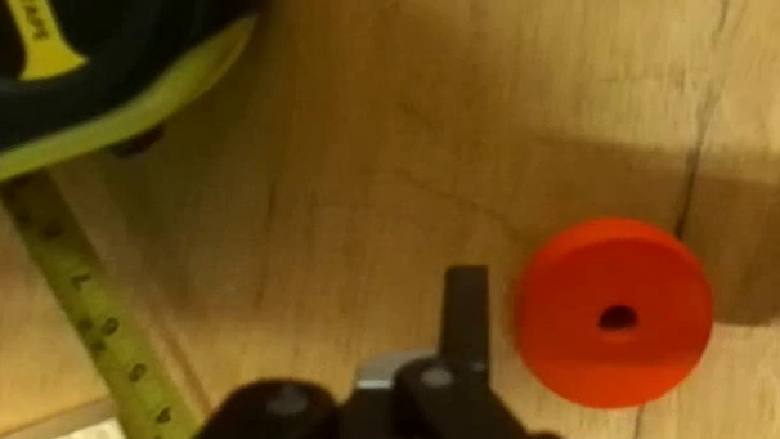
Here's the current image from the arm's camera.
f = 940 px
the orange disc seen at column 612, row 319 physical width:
0.03 meters
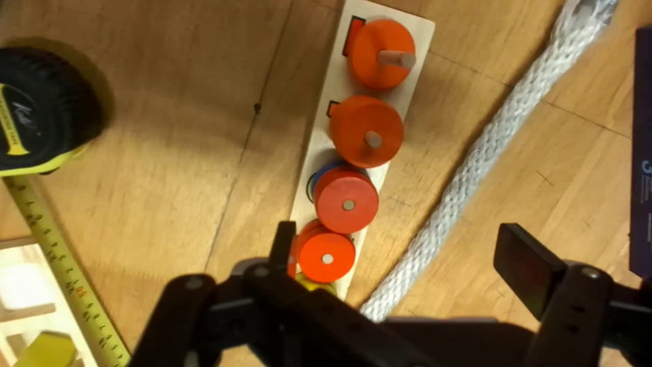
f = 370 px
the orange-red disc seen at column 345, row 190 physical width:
0.04 meters
